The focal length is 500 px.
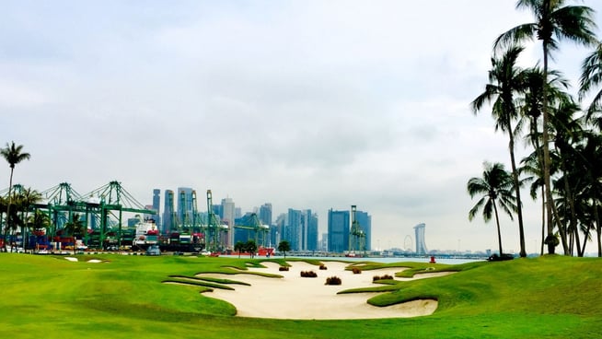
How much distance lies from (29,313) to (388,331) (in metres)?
13.5

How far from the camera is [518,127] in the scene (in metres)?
54.0

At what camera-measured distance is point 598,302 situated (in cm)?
2077

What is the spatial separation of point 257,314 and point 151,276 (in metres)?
13.0

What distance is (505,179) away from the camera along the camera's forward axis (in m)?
70.3

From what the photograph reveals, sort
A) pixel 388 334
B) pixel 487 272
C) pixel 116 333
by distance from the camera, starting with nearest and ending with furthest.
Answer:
1. pixel 116 333
2. pixel 388 334
3. pixel 487 272

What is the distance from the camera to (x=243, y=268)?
62.8m

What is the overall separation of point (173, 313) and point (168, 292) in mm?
7138

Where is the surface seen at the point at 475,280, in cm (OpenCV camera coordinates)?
(1044, 664, 3026)

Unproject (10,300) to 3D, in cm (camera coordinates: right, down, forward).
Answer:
(-1344, 607, 2306)

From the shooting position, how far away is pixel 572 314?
65.7 feet

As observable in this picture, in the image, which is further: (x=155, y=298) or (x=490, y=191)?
(x=490, y=191)

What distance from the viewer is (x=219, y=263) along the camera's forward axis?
213 feet

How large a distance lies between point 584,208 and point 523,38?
46.6m

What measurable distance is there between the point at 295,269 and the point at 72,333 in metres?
61.4

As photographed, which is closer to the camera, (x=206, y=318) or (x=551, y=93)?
(x=206, y=318)

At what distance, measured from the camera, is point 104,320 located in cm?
1804

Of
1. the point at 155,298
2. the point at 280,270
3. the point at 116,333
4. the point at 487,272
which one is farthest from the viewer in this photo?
the point at 280,270

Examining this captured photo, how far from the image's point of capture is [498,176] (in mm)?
69812

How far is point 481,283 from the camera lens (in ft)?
96.2

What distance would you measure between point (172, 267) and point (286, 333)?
144ft

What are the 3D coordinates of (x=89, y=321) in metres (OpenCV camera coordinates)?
(-7.20, 5.19, 17.03)

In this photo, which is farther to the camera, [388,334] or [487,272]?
[487,272]
